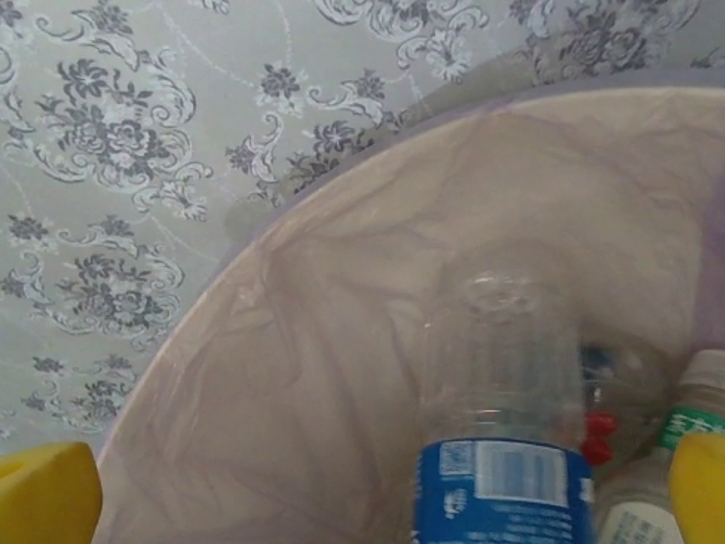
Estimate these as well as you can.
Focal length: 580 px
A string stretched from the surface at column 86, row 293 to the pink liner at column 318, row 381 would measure 4.3 in.
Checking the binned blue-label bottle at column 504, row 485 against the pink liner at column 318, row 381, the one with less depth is the binned blue-label bottle.
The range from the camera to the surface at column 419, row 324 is 10.7 in.
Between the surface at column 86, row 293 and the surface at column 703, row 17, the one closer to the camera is the surface at column 703, row 17.
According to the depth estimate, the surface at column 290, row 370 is 9.7 in from the camera.
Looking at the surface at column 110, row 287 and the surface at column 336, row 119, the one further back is the surface at column 110, row 287.
